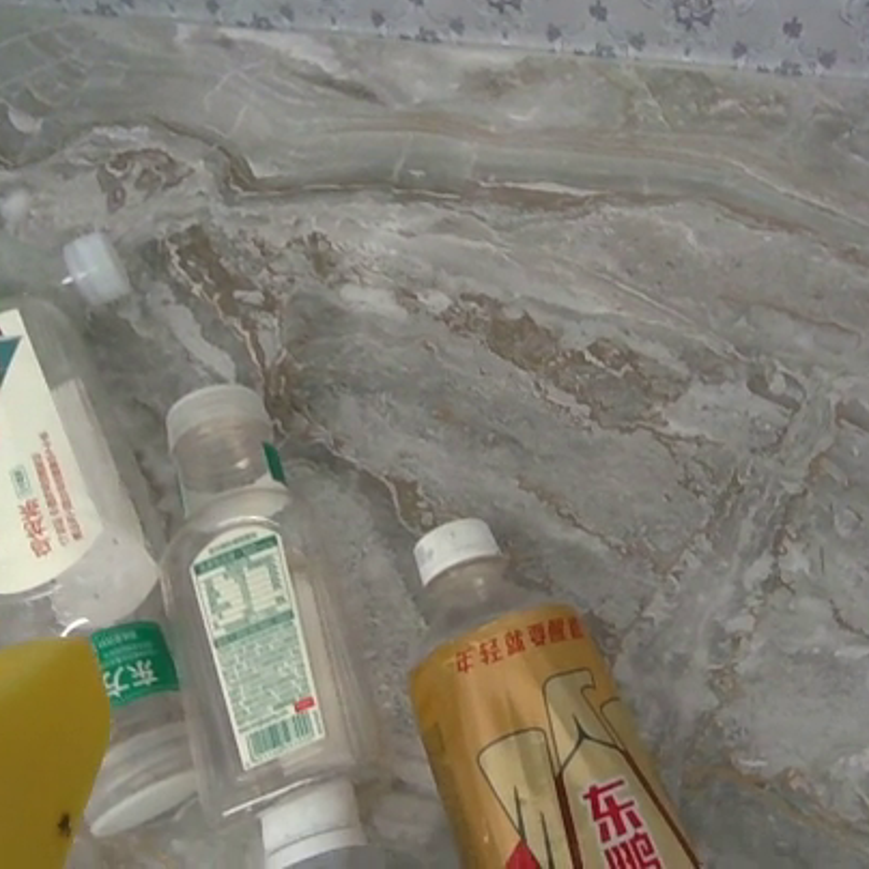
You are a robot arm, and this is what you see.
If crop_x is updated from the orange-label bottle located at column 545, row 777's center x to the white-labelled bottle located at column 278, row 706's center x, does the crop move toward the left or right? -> left
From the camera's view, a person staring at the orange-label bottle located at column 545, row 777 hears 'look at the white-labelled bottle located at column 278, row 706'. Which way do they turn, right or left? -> left
